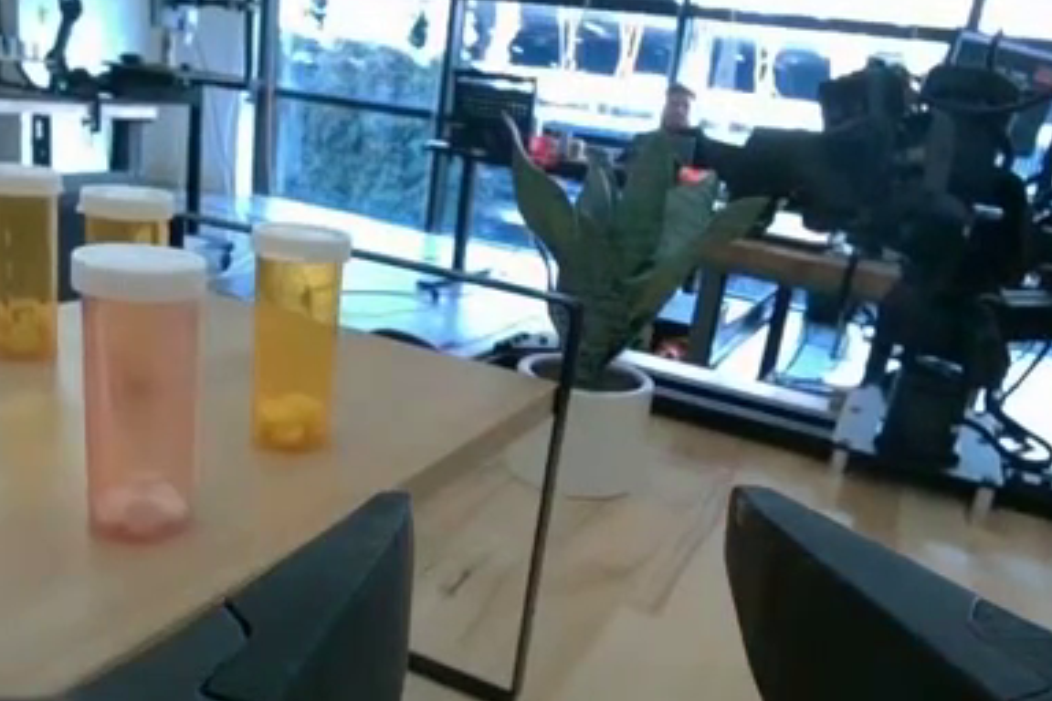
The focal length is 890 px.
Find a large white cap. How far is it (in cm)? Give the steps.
Location: (130, 272)
Opposite edges: (72, 273), (206, 273)
Size in pixels = 206 − 72 = 134 px
Actual size ≈ 2.6 cm
Distance = focal length × actual size ÷ size in pixels = 890 × 2.6 ÷ 134 = 17.3 cm
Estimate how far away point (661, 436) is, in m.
0.740
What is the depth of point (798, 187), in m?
0.605
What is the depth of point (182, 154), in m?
4.390
